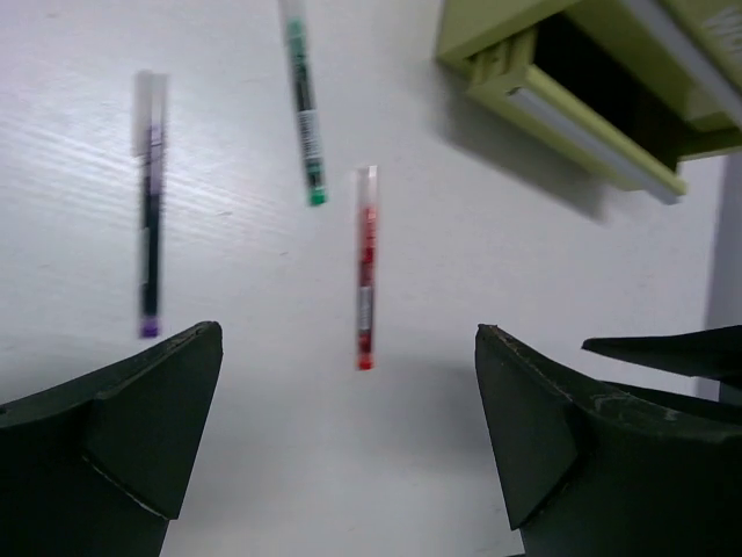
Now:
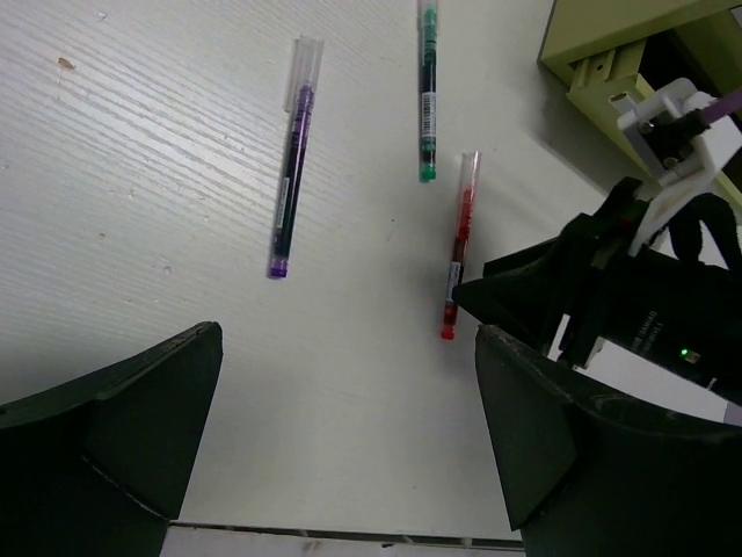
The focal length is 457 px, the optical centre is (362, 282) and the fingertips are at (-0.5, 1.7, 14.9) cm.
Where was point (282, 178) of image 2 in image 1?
[140, 229]
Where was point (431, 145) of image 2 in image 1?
[318, 167]
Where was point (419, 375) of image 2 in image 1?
[339, 411]
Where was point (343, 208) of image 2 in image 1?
[221, 249]
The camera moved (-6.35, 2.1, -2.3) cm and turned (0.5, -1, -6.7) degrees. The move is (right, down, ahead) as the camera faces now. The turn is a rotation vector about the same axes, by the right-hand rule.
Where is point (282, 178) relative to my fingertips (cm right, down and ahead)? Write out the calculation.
Match in image 1: (140, 229)
Lens distortion: small
Corrected for the turn = (140, 229) rotated by (-0.5, 1, 6.7) degrees = (157, 209)
Shift in x = 157 − 282 = -125 px
Pixels from centre = 157 − 362 = -205 px
Depth = (focal length × move right − pixels from centre × move ahead) / shift = (457 × (-6.35) − (-205) × (-2.3)) / (-125) = (-2901.95 − 471.5) / (-125) = -3373.45 / (-125) = 27.0 cm
Right of the camera = (x − centre x) × depth / focal length = (282 − 362) × 27.0 / 457 = -4.7 cm
Down from the camera = (y − centre y) × depth / focal length = (178 − 282) × 27.0 / 457 = -6.1 cm
Offset = (right, down, depth) − fingertips = (-4.7, -6.1, 27.0) − (-0.5, 1.7, 14.9) = (-4.2, -7.8, 12.1) cm
If I closed now, would that point be between the fingertips? no
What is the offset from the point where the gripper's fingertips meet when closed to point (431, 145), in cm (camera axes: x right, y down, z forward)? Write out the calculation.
Match in image 1: (318, 167)
Lens distortion: small
Corrected for the turn = (318, 167) rotated by (-0.5, 1, 6.7) degrees = (340, 168)
Shift in x = 340 − 431 = -91 px
Pixels from centre = 340 − 362 = -22 px
Depth = (focal length × move right − pixels from centre × move ahead) / shift = (457 × (-6.35) − (-22) × (-2.3)) / (-91) = (-2901.95 − 50.6) / (-91) = -2952.55 / (-91) = 32.4 cm
Right of the camera = (x − centre x) × depth / focal length = (431 − 362) × 32.4 / 457 = 4.9 cm
Down from the camera = (y − centre y) × depth / focal length = (145 − 282) × 32.4 / 457 = -9.7 cm
Offset = (right, down, depth) − fingertips = (4.9, -9.7, 32.4) − (-0.5, 1.7, 14.9) = (5.4, -11.4, 17.5) cm
If I closed now, would that point be between the fingertips? no
